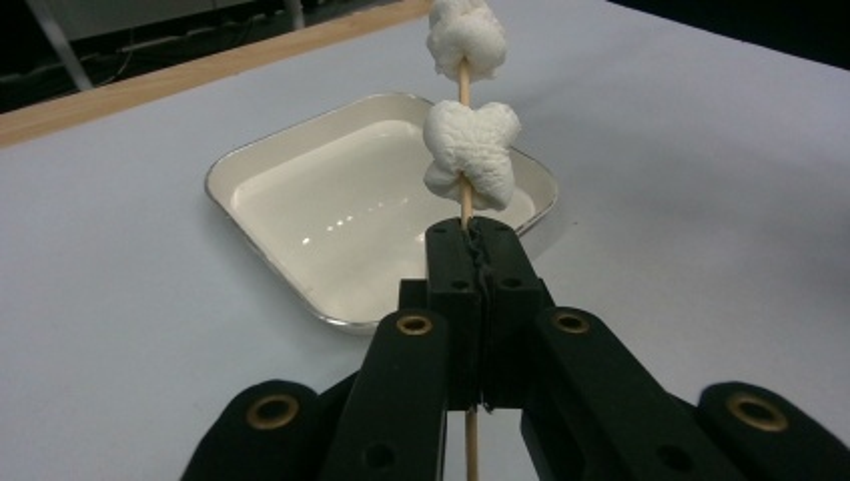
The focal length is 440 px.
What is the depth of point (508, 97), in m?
0.34
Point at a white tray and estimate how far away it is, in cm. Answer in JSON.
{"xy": [319, 191], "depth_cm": 25.4}
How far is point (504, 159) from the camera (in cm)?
12.7
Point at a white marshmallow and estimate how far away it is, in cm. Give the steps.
Location: (468, 135)
Opposite edges: (432, 153), (508, 157)
Size in pixels = sqrt((508 - 432)**2 + (157 - 153)**2) = 76 px
True size ~ 2.2 cm
Depth = focal length * true size / size in pixels = 440 * 2.2 / 76 = 12.7 cm
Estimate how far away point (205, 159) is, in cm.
27.5
